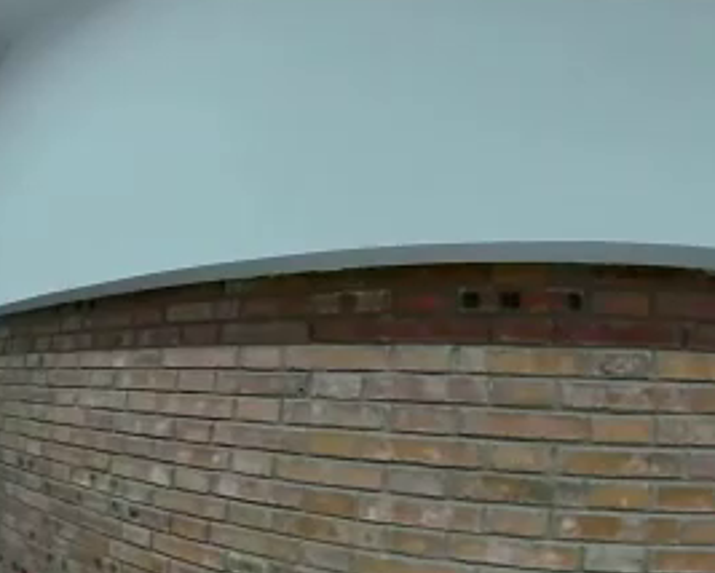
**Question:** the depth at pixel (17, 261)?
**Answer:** approx. 43.9 in

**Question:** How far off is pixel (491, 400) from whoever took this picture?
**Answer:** approx. 27.0 in

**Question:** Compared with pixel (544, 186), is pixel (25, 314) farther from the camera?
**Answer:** yes

